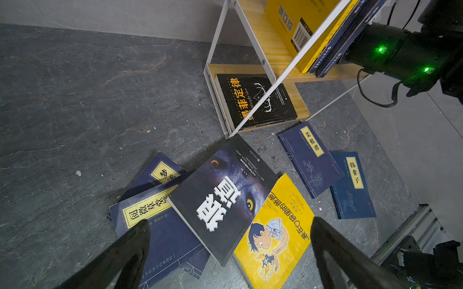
Prompt: Find the depth of the black book near (276, 106). Give it in mm. Number only.
Response: 449

Prompt: Find the depth of the yellow book near (275, 232). Give it in mm. Number only.
Response: 343

Prompt: Find the depth of the wolf book near (220, 200). Give it in mm. Number only.
Response: 309

Prompt: Shift the hand to face the yellow book near (275, 232): how much over and up or down? Give it in mm. Number only. Use signs: + is right and down.
Response: (97, 235)

